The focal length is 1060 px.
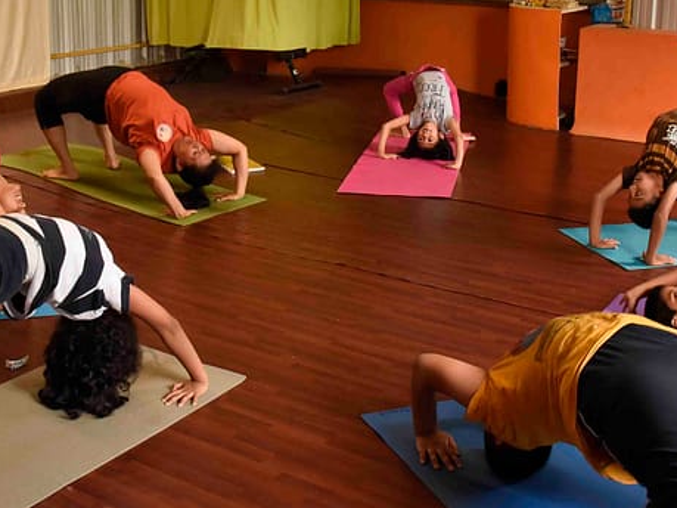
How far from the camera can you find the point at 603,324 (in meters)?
2.85

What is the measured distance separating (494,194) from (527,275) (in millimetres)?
1527

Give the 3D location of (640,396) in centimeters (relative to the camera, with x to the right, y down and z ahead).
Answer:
(71, 33, 258)

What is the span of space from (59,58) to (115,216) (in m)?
4.13

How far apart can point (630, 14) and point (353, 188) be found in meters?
2.97

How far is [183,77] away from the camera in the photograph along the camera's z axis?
35.4 ft

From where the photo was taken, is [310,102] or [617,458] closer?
[617,458]

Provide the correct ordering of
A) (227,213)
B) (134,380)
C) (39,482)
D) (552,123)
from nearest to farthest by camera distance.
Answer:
(39,482)
(134,380)
(227,213)
(552,123)

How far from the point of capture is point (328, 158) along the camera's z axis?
7.64m

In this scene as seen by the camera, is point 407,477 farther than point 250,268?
No

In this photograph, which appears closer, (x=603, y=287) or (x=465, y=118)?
(x=603, y=287)

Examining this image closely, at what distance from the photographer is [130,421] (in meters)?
3.79

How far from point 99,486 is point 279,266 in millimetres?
2167

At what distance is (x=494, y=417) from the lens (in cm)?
305

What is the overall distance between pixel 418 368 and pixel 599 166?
14.9 feet

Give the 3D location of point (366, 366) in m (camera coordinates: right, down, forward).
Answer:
(0.11, 0.45, 4.32)

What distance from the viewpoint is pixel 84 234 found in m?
3.47

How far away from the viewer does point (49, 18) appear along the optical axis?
9.42 metres

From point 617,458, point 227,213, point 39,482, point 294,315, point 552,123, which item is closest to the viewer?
point 617,458

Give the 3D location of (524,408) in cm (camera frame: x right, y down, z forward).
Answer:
(50, 41, 295)

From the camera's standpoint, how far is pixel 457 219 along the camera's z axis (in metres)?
6.24

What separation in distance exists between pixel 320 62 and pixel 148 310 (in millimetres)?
7909

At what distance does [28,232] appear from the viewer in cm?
330
